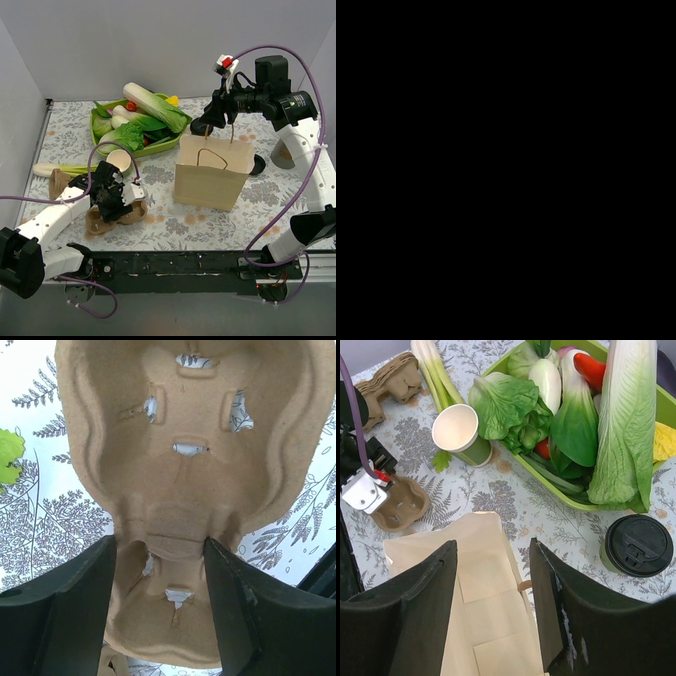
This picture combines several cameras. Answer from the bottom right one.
Question: Taking depth into account, what's the distance between the lidless green cup at pixel (458, 431) and the takeout coffee at pixel (635, 546) in mm? Number only.
Answer: 336

Question: The lidless green cup at pixel (458, 431) is how far from the camera in mm? Number only.
Answer: 482

Question: Where along the depth axis is the takeout coffee at pixel (635, 546), counting from the camera in mm? Number only.
Answer: 378

